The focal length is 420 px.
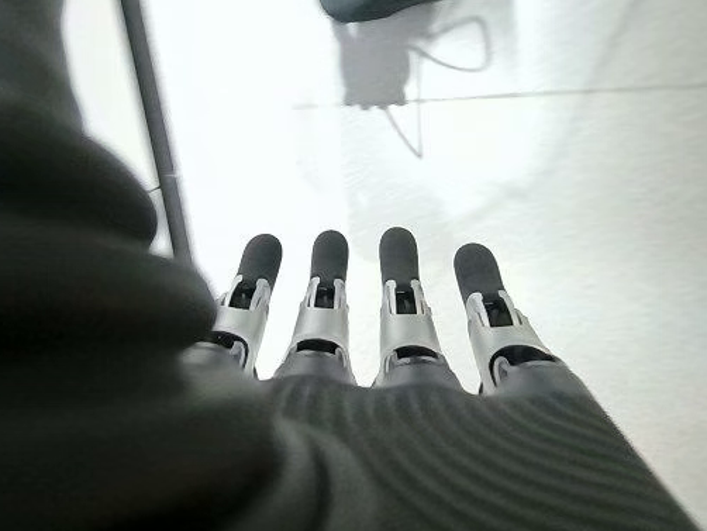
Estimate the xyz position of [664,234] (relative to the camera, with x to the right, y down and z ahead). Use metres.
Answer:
(0.370, -0.038, 0.524)

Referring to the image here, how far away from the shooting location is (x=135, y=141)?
0.57 meters

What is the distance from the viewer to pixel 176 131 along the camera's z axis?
571mm

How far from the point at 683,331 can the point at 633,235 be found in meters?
0.14

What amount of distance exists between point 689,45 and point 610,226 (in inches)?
8.15

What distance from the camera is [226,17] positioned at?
0.51 m

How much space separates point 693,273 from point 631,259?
0.07m

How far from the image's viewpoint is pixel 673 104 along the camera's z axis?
48.1 cm

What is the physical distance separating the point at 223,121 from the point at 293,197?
0.14 metres

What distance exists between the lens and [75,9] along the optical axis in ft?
1.49

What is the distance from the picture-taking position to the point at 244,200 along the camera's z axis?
0.60 metres

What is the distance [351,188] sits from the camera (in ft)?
1.88

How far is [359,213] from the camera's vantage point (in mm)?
582

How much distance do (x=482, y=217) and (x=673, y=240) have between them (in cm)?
21.9

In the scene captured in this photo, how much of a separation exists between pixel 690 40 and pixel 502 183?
9.35 inches

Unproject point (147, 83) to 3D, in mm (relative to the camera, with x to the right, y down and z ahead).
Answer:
(-285, -251, 553)

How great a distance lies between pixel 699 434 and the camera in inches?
23.23

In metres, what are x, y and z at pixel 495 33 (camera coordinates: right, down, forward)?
(0.163, -0.270, 0.486)
